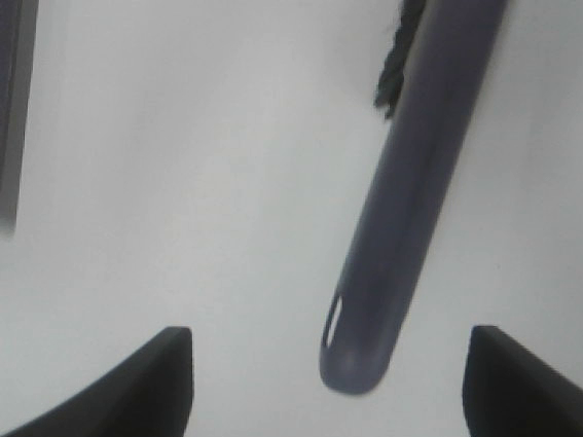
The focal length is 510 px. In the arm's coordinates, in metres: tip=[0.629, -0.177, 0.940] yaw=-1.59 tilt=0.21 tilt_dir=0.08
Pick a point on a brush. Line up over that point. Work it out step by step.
Brush: pixel (435, 66)
Where the gripper would land: (328, 227)
Gap right in the picture ≈ 0.045 m
Gap up in the picture ≈ 0.085 m
Picture right, in the arm's axes = (cos(yaw), sin(yaw)) = (cos(-1.59), sin(-1.59)) = (-0.019, -1.000)
Picture up, in the arm's axes = (-sin(yaw), cos(yaw)) = (1.000, -0.019)
Move = gap right × picture right + gap up × picture up = 0.045 × (-0.019, -1.000) + 0.085 × (1.000, -0.019) = (0.084, -0.047) m
Target = tip + move = (0.629, -0.177) + (0.084, -0.047) = (0.713, -0.224) m
Distance to move = √(0.084² + (-0.047)²) = 0.096 m
Already lined up (within 0.02 m)? 0.096 ≥ 0.02, so no
